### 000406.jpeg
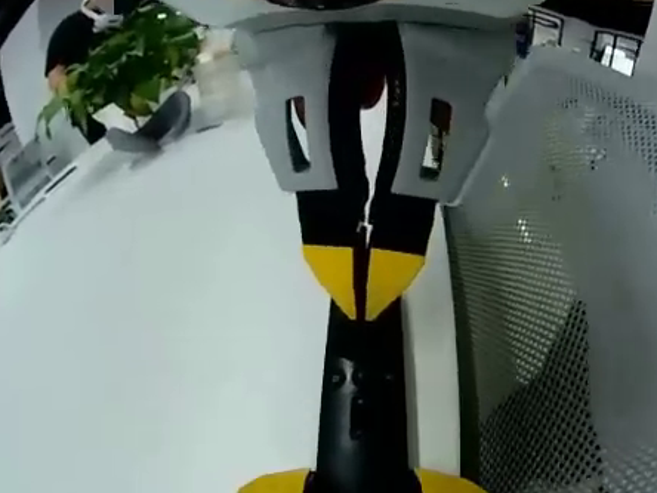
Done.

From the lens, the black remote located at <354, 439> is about 10.0 cm away.
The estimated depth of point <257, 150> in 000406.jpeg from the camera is 38.4 cm.
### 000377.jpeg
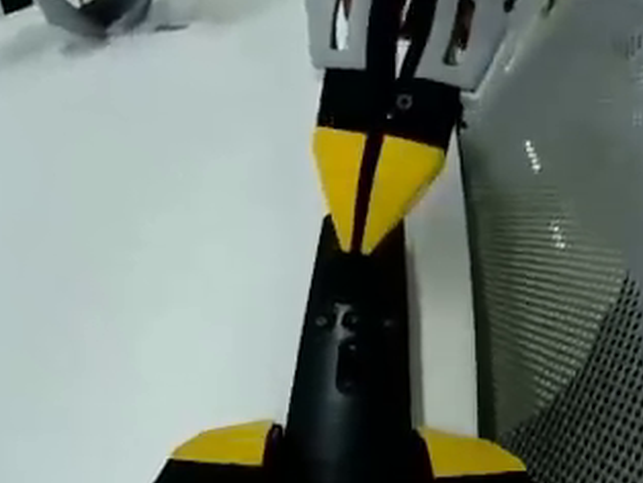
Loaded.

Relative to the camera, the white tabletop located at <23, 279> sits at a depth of 17.4 cm.
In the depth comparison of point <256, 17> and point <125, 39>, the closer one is point <125, 39>.
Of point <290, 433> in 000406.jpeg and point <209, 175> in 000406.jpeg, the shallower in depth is point <290, 433> in 000406.jpeg.
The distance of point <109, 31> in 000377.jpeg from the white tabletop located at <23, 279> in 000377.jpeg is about 47.3 cm.
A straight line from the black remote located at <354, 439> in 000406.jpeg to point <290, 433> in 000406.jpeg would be 4.0 cm long.
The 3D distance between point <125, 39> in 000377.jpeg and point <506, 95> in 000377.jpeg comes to 48.2 cm.
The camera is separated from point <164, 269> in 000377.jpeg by 18.6 cm.
